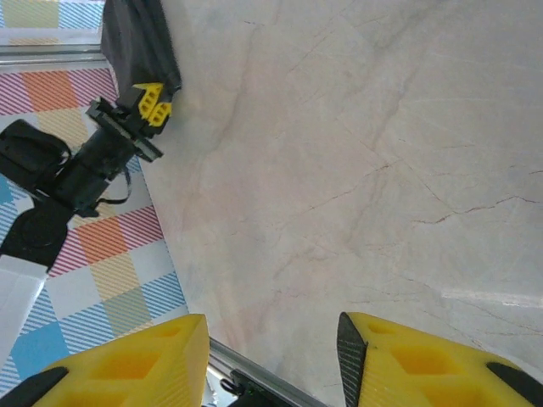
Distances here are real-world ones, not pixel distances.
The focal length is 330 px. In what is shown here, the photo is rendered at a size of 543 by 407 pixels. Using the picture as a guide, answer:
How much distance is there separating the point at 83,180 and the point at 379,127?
0.359m

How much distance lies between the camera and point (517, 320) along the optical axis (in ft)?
0.673

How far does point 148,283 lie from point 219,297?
28.0 cm

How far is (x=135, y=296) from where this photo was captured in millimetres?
777

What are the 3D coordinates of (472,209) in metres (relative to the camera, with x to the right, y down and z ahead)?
(0.128, 0.003, 0.207)

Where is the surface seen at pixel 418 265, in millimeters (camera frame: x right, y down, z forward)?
(114, 46, 250)

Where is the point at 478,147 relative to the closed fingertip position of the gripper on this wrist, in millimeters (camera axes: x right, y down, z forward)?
(122, -68, 102)

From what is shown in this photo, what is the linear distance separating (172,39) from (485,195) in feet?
1.420

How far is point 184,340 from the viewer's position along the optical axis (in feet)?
0.240

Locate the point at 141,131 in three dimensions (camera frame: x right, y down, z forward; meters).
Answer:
(-0.168, -0.098, 0.442)

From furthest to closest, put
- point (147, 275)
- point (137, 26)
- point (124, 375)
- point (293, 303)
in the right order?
point (147, 275), point (137, 26), point (293, 303), point (124, 375)

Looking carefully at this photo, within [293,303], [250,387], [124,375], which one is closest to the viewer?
[124,375]

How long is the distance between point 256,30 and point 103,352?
32.0cm

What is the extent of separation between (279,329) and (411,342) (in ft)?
1.342

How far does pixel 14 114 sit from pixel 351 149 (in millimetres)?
747

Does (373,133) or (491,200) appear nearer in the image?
(491,200)

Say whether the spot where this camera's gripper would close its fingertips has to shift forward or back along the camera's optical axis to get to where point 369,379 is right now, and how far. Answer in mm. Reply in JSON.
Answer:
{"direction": "back", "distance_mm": 26}

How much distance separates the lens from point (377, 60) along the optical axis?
229 millimetres

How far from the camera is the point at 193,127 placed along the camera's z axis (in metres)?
0.485

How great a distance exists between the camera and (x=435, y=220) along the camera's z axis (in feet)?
0.751

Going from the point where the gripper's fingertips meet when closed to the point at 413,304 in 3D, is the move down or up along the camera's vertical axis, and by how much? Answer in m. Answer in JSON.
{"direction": "down", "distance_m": 0.045}

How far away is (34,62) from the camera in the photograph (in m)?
0.712

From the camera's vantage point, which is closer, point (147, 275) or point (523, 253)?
point (523, 253)

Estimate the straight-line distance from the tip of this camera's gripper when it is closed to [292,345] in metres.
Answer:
0.379

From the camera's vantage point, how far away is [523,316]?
0.202m

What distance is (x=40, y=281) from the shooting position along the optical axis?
15.01 inches

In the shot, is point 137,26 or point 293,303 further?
point 137,26
